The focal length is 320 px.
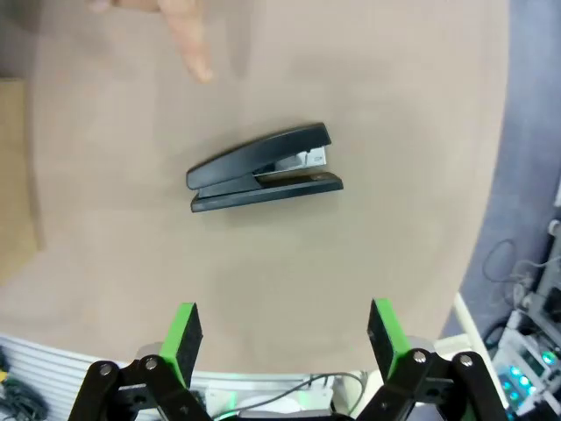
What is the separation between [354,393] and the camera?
567mm

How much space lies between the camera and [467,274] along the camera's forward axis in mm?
1375

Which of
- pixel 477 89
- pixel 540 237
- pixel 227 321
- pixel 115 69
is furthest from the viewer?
pixel 540 237

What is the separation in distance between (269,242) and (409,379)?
0.209 m

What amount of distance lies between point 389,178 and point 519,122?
136.1 centimetres

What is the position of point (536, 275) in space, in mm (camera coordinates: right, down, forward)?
(1552, 356, 1459)

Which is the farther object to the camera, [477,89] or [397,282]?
[397,282]

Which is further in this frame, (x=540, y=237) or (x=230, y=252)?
(x=540, y=237)

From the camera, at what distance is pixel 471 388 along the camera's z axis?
0.244ft

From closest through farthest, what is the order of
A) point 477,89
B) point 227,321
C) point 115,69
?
point 115,69 < point 477,89 < point 227,321

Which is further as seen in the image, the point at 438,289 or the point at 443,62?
the point at 438,289

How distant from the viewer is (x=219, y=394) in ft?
1.722

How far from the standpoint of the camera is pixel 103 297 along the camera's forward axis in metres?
0.294

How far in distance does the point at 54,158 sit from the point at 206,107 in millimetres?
154

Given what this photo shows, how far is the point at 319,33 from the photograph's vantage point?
22.6 centimetres

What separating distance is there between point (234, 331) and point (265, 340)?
3.5cm

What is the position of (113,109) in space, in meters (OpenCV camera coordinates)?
(-0.141, -0.091, 0.232)

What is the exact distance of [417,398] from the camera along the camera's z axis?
8.7 centimetres

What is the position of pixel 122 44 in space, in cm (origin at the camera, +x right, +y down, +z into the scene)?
(-13.2, -14.3, 21.3)

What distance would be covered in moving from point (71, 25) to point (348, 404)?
74.5 centimetres

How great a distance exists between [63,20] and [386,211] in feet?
1.148

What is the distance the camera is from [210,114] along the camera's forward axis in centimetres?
24.3

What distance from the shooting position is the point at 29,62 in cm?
20.3
